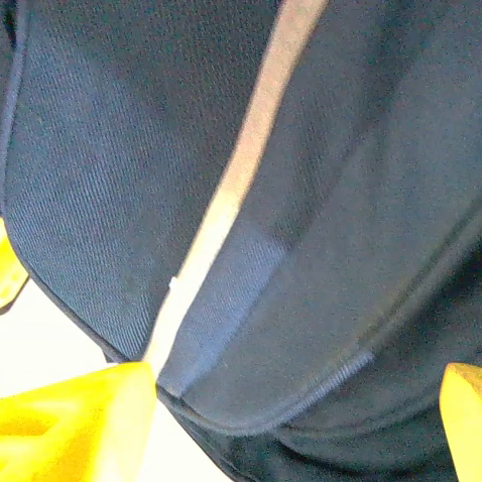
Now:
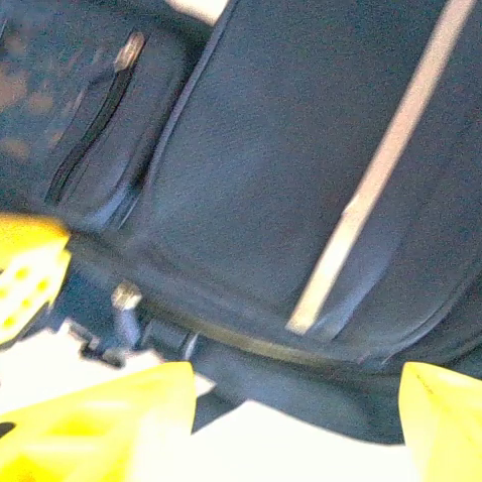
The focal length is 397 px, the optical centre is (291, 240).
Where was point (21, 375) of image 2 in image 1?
[65, 354]
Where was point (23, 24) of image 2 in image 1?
out of view
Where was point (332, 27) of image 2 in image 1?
out of view
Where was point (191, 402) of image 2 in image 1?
on the gripper
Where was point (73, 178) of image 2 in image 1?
out of view
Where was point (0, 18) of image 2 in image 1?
out of view
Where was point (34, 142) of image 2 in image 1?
out of view
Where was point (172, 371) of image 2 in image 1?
on the gripper
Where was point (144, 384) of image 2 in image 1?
on the gripper
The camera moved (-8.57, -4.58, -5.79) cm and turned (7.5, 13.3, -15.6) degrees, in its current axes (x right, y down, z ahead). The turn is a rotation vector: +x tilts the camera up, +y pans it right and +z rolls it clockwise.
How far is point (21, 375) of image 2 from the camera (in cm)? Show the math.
In image 1: (65, 354)
Lens distortion: small
With the camera's turn undone = (65, 354) rotated by (-7.5, -13.3, 15.6) degrees = (-130, 345)
Disparity in x = -130 - 21 = -151 px
Pixels from centre = -130 - 291 = -421 px
Depth = (focal length · move right - pixels from centre · move ahead) / disparity = (397 · (-8.57) - (-421) · (-5.79)) / (-151) = (-3402.29 - 2437.59) / (-151) = -5839.88 / (-151) = 38.7 cm
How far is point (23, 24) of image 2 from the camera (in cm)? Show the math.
In image 1: out of view, so can't triangulate
Depth by eye ≈ 25.4 cm
